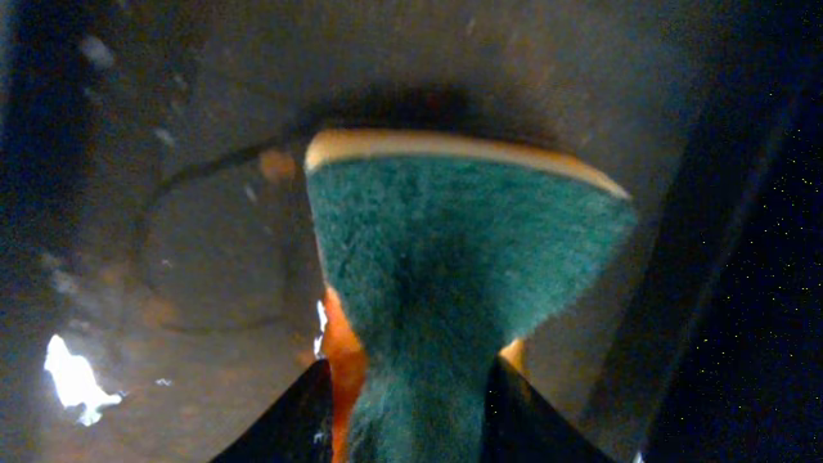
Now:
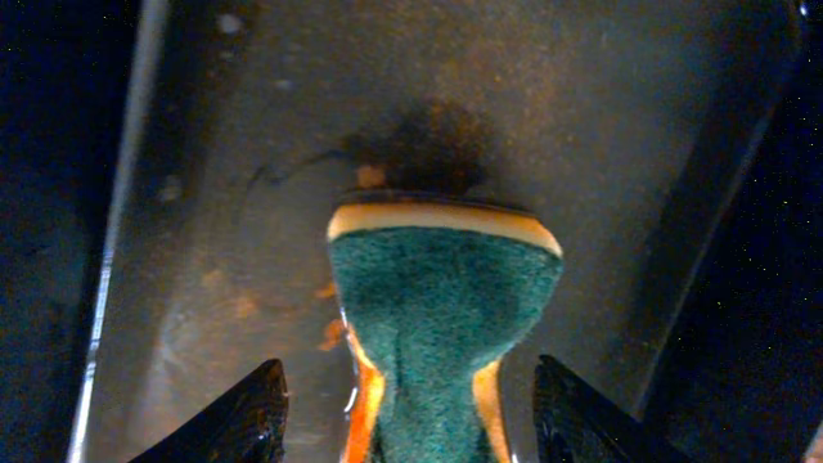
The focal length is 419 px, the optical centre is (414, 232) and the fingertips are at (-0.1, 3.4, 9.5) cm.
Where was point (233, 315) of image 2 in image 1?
[143, 329]
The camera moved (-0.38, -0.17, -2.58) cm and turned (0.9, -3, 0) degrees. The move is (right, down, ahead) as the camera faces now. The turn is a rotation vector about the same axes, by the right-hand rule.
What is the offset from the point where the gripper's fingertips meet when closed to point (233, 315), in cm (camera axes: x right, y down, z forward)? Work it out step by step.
Same point in image 1: (143, 329)
Lens distortion: small
Without the rotation = (143, 329) rotated by (-0.9, 3, 0) degrees = (172, 333)
Shift in x = 172 - 233 = -61 px
Pixels from centre = 172 - 414 = -242 px
Depth = (focal length · move right - pixels from centre · move ahead) / shift = (419 · (-0.38) - (-242) · (-2.58)) / (-61) = (-159.22 - 624.36) / (-61) = -783.58 / (-61) = 12.8 cm
Right of the camera = (x - centre x) · depth / focal length = (233 - 414) · 12.8 / 419 = -5.5 cm
Down from the camera = (y - centre y) · depth / focal length = (315 - 232) · 12.8 / 419 = 2.5 cm
From the fingertips = (right, down, depth) - fingertips = (-5.5, 2.5, 12.8) - (-0.1, 3.4, 9.5) = (-5.4, -0.9, 3.3) cm
Would the fingertips close on that exact spot? no
